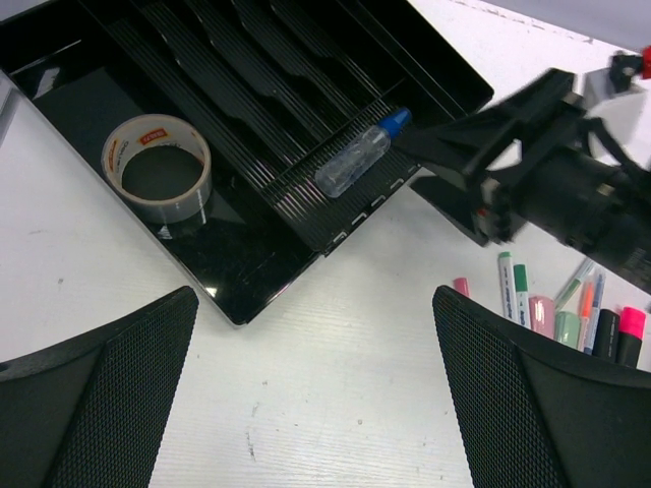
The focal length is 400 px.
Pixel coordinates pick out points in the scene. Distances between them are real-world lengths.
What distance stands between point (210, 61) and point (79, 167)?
0.542ft

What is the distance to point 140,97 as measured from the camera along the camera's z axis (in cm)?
38.5

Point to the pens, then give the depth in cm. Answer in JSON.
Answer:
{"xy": [541, 314], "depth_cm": 41.5}

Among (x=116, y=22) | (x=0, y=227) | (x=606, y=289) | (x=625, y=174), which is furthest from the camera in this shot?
(x=606, y=289)

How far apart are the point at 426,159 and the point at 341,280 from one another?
14.9 centimetres

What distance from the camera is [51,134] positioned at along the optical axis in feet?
1.178

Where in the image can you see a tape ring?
(158, 168)

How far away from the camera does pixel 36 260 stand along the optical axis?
329mm

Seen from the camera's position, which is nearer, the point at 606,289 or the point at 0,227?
the point at 0,227

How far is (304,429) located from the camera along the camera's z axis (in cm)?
34.3

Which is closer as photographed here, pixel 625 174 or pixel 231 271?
pixel 625 174

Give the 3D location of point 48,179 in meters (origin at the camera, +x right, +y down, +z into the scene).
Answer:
(-0.252, -0.060, 0.348)

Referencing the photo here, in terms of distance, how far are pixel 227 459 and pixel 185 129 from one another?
0.282 m

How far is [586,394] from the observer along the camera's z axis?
0.208ft

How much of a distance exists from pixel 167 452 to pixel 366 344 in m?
0.190

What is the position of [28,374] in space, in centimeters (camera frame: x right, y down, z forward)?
(-5.6, 2.3, 7.2)

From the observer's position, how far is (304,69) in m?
0.426

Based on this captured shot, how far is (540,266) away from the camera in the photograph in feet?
1.461

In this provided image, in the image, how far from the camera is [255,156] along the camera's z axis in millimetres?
387
